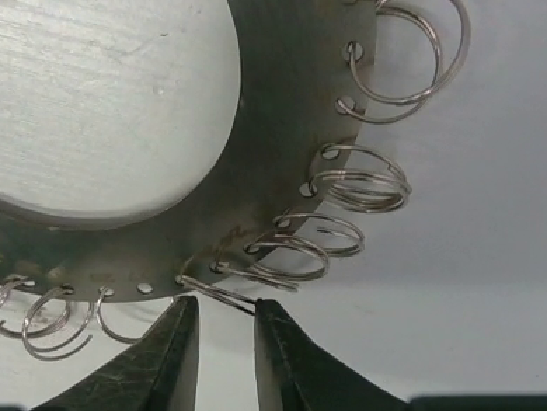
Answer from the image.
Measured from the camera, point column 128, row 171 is fourteen centimetres away.
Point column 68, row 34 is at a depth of twelve centimetres.
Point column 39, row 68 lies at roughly twelve centimetres from the camera.
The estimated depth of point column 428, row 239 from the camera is fifteen centimetres.
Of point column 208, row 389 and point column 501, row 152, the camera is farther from point column 208, row 389.
